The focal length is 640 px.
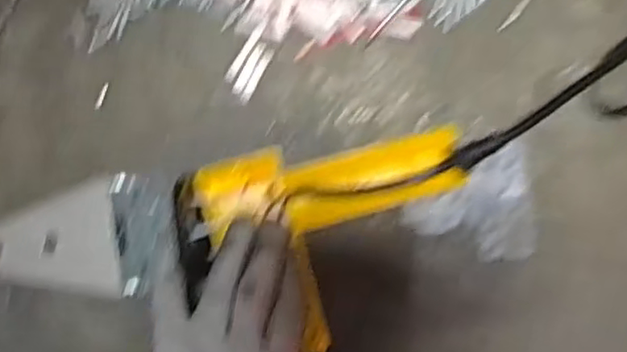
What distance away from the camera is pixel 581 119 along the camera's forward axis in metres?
0.374

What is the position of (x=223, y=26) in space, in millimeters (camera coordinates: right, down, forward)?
(-54, -89, 376)

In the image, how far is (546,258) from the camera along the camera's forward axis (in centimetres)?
37.8

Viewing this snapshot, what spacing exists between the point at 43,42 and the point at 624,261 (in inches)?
14.45

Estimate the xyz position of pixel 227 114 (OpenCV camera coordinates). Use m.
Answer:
(-0.053, -0.037, 0.381)

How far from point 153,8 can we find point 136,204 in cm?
11.9

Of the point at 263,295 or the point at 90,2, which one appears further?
the point at 90,2

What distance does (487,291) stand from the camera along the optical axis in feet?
1.241

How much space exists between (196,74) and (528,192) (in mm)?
206

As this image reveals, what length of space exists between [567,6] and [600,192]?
107 mm

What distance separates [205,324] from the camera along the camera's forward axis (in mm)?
332

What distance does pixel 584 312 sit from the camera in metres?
0.378

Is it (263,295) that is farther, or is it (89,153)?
(89,153)

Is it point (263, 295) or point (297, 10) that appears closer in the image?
point (263, 295)

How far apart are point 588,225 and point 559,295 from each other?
4.3 centimetres

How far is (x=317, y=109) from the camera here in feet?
1.244

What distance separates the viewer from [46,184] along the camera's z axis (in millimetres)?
378

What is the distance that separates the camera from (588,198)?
1.237 ft

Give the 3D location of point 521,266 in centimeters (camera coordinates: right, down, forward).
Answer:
(11.9, 5.3, 37.8)

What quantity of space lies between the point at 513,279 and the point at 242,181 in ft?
0.550

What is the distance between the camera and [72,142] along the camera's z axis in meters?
0.379
